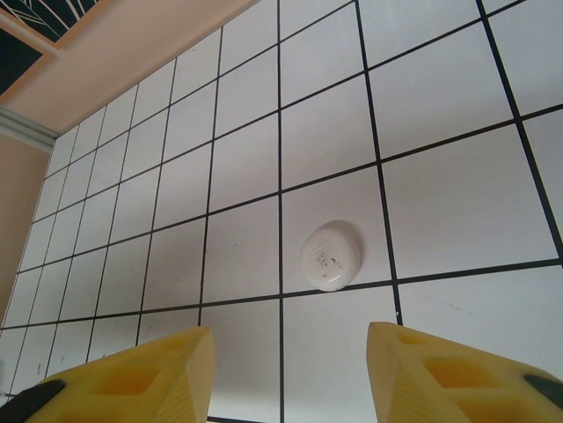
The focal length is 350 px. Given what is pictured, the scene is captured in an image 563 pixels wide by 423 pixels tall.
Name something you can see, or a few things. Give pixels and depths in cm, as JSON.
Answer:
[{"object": "round white disc", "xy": [330, 256], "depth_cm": 26.4}]

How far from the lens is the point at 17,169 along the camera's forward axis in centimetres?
75.5

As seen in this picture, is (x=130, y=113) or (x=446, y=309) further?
(x=130, y=113)

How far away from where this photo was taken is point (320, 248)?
0.893ft

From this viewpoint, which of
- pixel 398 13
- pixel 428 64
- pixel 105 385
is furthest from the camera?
pixel 398 13

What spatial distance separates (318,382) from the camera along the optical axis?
0.854ft

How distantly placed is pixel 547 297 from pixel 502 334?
0.108ft

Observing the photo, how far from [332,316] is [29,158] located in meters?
0.824

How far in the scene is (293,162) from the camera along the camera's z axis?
1.129ft

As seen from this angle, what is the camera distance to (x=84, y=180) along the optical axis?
0.613 meters

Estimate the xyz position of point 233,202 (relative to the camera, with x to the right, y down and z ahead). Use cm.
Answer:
(-5.1, -1.4, 37.4)

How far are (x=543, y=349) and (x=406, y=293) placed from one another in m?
0.080

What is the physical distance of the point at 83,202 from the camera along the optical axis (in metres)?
0.587

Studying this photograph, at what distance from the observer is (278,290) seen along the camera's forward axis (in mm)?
307

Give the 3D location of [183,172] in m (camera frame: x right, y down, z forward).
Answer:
(-0.126, -0.055, 0.446)

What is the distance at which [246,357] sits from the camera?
30.4cm

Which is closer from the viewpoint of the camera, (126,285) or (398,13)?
(398,13)

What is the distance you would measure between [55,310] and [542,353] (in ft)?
1.953
